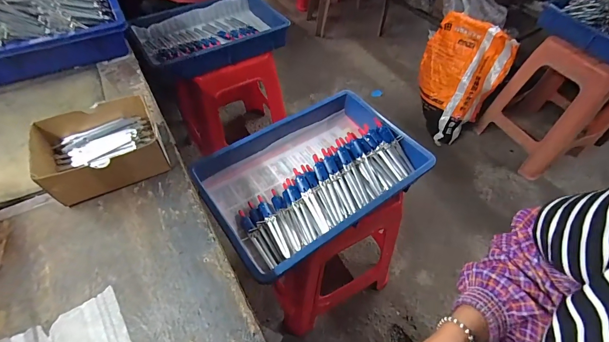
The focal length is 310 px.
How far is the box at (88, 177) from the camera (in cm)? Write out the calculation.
Opposite edges: (29, 176), (158, 129)
Actual size ≈ 21.5 cm
Apparent size = √((158 - 29)² + (176 - 129)²) = 137 px
Depth = focal length · actual size / apparent size = 310 · 21.5 / 137 = 48.6 cm
